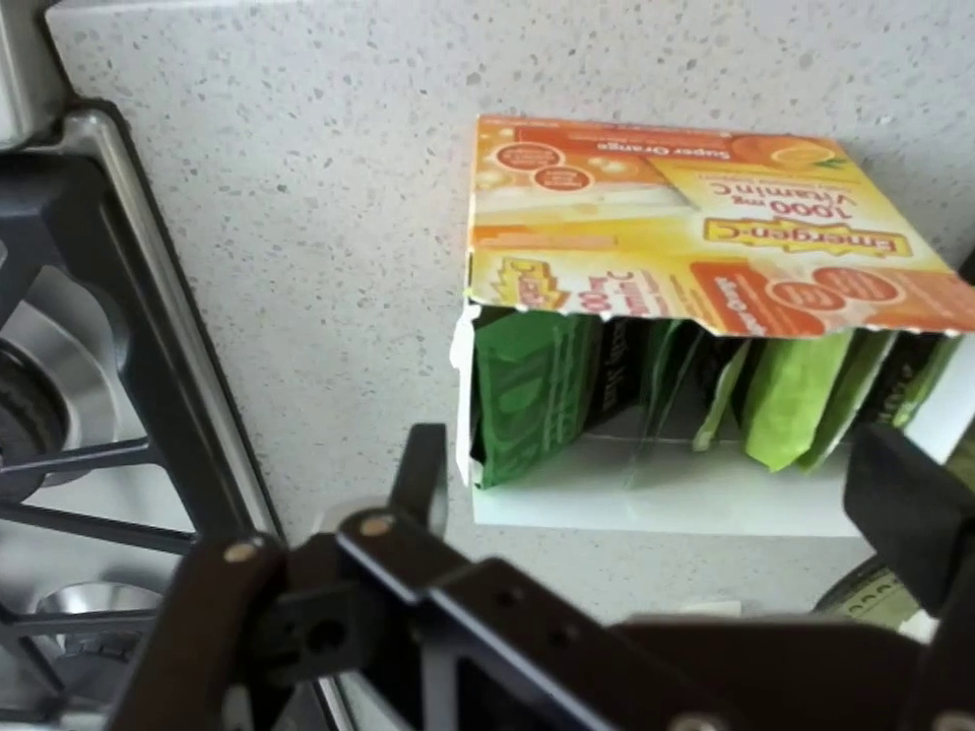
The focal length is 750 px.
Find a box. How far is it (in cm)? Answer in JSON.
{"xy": [725, 229], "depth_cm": 21.7}
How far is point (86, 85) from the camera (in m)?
0.268
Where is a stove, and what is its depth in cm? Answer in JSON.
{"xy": [53, 460], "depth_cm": 33.4}
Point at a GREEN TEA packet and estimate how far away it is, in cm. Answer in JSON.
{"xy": [797, 369], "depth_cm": 20.6}
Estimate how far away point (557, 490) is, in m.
0.226
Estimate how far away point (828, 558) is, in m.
0.452
